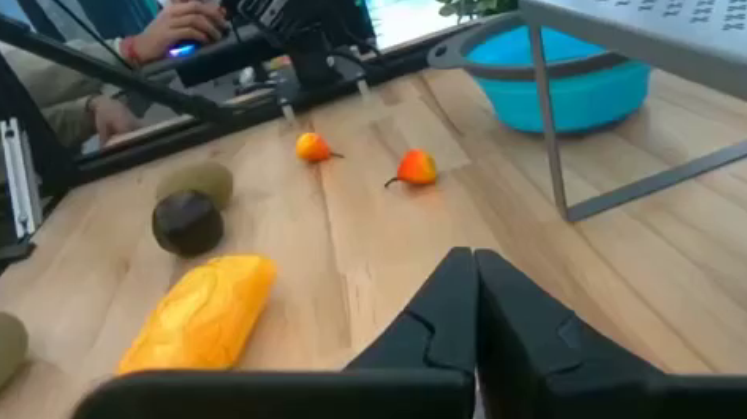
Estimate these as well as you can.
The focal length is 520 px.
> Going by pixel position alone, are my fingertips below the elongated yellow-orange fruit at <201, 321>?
no
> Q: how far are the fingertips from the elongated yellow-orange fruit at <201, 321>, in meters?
about 0.235 m
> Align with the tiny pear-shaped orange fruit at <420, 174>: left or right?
left
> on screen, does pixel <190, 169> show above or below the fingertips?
above
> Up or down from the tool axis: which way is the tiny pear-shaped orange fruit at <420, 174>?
down
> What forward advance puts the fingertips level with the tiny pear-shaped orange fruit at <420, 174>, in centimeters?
about 31.7 cm
